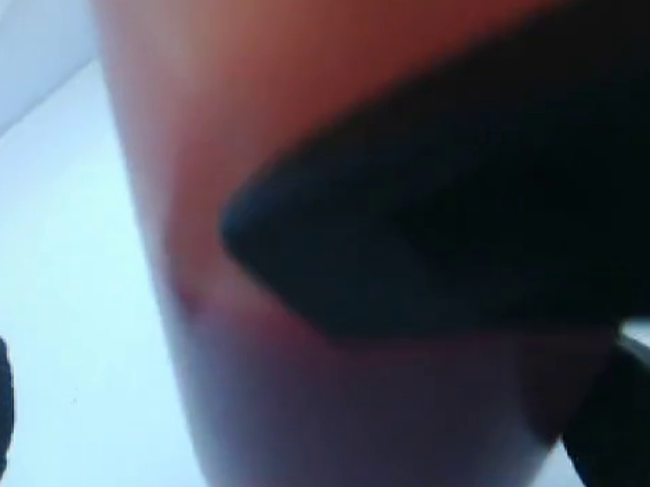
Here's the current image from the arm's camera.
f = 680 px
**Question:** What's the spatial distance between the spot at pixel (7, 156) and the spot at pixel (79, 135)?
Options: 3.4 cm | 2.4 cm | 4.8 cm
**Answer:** 4.8 cm

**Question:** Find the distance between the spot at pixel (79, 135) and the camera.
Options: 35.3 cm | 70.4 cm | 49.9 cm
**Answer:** 35.3 cm

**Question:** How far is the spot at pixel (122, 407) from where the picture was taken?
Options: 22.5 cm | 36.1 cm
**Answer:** 22.5 cm

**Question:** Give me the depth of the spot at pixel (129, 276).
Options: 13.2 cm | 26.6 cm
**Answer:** 26.6 cm

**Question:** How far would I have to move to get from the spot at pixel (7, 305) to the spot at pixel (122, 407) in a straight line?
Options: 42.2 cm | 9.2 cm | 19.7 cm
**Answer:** 9.2 cm

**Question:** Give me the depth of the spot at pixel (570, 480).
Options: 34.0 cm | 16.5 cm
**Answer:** 16.5 cm

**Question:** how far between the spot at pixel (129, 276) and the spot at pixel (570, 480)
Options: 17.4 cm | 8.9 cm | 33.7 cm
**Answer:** 17.4 cm

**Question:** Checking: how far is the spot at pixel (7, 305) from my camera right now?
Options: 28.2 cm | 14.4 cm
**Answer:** 28.2 cm

